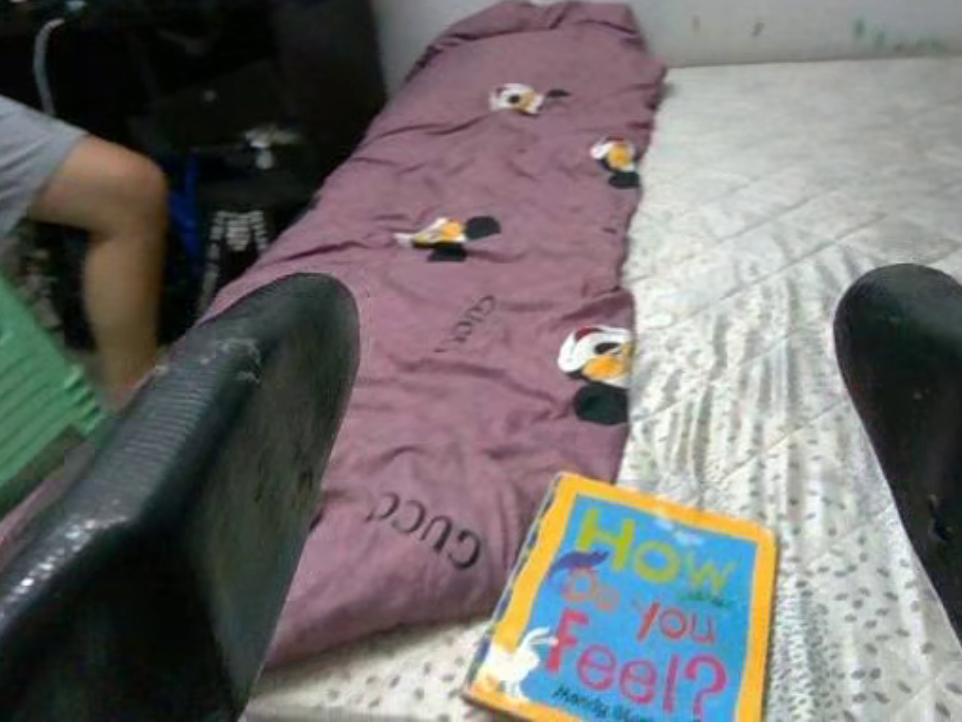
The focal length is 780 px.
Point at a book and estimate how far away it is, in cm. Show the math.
Location: (635, 607)
Opposite edges: (507, 585), (765, 655)
Size in pixels = sqrt((765 - 507)^2 + (655 - 585)^2) = 267 px
True size: about 16.3 cm
Distance from the camera = focal length * true size / size in pixels = 780 * 16.3 / 267 = 47.6 cm
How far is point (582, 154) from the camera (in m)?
1.095
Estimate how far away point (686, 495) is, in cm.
58.4
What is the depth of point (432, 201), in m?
1.040
